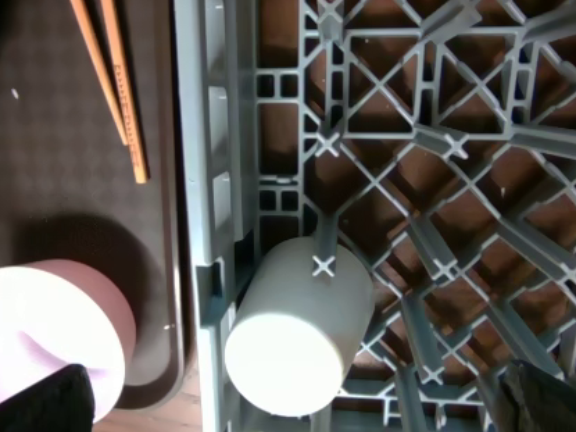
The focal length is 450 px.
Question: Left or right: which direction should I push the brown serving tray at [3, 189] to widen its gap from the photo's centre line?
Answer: Left.

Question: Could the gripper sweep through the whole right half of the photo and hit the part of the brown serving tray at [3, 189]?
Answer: No.

